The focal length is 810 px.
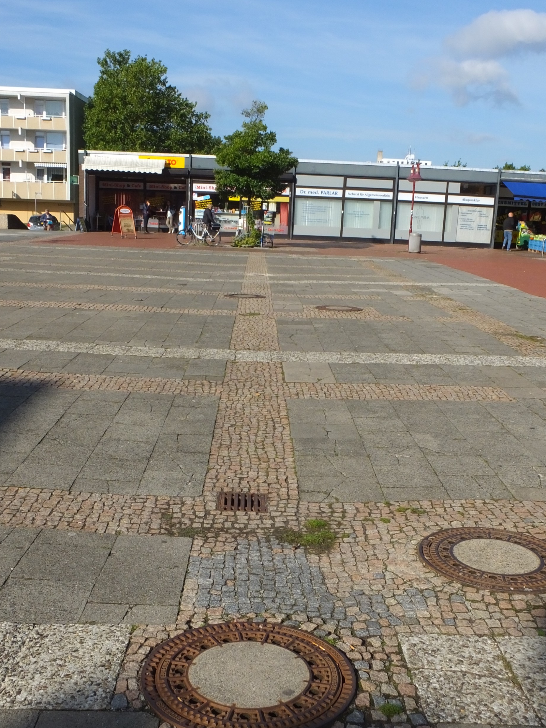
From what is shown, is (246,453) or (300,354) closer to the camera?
(246,453)

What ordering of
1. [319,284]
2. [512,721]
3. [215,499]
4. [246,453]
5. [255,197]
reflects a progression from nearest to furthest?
[512,721], [215,499], [246,453], [319,284], [255,197]

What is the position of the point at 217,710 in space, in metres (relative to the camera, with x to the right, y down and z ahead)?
(-0.21, 1.34, 3.11)

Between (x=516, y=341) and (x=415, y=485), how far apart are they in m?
6.47

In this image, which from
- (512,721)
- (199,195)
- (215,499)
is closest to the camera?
(512,721)

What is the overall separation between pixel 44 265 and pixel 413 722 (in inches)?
751

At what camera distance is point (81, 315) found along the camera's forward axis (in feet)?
41.0

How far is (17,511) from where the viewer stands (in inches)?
199

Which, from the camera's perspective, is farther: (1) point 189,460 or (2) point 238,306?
(2) point 238,306

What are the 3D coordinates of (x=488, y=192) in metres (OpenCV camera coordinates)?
(10.43, -8.34, 39.40)

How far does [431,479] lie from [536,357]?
16.9 feet

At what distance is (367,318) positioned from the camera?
1341cm

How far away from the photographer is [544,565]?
4488 mm

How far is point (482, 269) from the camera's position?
24.7 meters

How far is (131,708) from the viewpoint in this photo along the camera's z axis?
3120 mm

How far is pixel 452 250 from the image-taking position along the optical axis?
3665cm

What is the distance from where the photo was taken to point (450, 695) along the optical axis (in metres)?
3.27

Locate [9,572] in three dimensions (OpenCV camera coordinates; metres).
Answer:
(-1.38, 1.09, 4.21)

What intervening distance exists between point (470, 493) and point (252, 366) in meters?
4.19

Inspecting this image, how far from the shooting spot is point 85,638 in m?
3.61

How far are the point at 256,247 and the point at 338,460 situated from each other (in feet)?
84.9

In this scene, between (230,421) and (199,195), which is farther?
(199,195)

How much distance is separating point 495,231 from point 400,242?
4.76 metres
